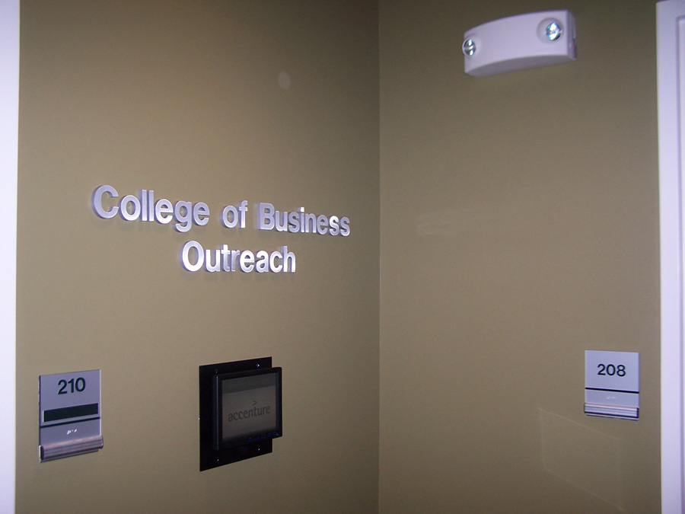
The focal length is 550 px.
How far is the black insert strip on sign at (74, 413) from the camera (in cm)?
170.5
